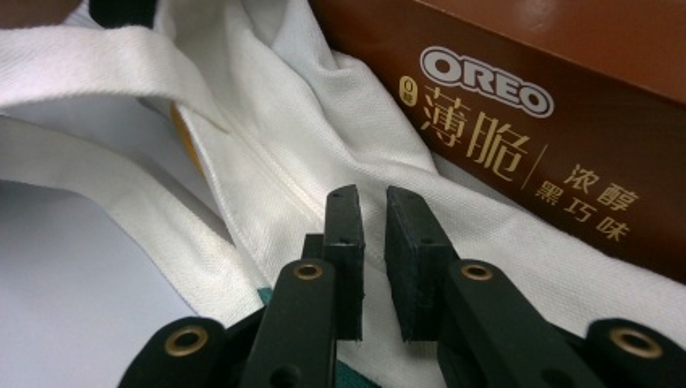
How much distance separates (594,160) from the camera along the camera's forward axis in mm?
94

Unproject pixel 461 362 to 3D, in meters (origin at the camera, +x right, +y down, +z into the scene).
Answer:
(0.023, 0.033, 0.067)

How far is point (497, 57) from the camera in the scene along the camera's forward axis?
93mm

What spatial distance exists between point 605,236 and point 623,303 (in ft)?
0.098

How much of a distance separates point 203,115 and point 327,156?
5.4 cm

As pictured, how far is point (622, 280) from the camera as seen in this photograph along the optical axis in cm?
8.1

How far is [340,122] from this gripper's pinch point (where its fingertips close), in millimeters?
36

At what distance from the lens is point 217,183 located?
0.376 feet

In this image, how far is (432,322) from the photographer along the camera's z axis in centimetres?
7.6

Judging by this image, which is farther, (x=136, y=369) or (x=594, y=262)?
(x=594, y=262)

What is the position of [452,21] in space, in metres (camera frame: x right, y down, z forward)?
(0.030, -0.047, 0.096)

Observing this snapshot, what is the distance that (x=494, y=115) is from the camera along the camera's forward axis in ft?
0.353

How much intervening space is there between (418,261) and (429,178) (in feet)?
0.105

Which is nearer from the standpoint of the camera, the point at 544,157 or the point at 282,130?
the point at 544,157

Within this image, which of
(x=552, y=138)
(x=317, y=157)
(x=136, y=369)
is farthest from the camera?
(x=317, y=157)

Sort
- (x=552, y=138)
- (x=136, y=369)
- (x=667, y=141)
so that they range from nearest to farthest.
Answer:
(x=136, y=369), (x=667, y=141), (x=552, y=138)

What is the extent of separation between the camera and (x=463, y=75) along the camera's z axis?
106mm

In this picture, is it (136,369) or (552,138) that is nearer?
(136,369)

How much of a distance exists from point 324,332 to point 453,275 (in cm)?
2.8

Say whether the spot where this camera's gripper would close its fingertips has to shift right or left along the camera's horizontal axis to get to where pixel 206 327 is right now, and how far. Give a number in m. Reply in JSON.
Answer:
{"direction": "left", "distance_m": 0.032}

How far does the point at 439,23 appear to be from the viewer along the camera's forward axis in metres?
0.099

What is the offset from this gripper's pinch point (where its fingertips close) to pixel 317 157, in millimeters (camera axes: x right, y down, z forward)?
(-17, -19, 11)

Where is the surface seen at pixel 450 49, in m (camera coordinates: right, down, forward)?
(0.032, -0.042, 0.103)

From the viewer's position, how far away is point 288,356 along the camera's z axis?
5.0 centimetres

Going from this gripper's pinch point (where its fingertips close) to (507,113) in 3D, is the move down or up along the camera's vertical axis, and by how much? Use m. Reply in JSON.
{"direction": "up", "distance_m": 0.030}

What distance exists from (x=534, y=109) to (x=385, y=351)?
77 millimetres
